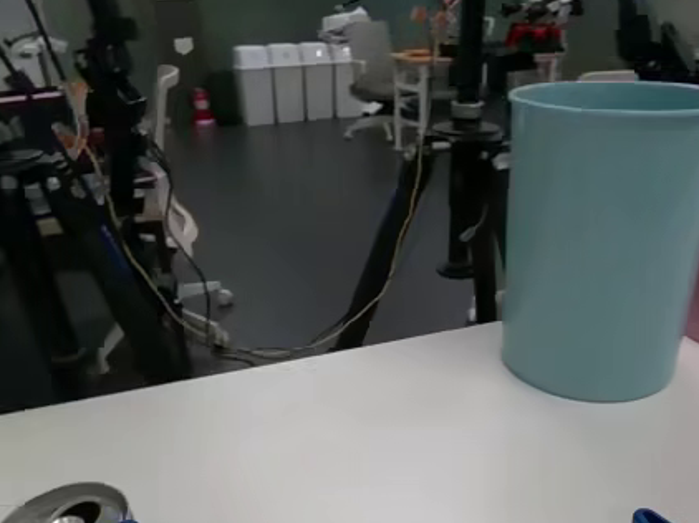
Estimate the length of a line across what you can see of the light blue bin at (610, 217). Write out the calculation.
Physical span ≈ 26.4 cm
Opposite edges: (617, 400), (626, 84)
Span in pixels = √((626 − 617)² + (400 − 84)²) = 316 px
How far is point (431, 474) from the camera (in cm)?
44.0
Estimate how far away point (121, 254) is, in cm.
71.3
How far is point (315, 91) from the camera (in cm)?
632.4
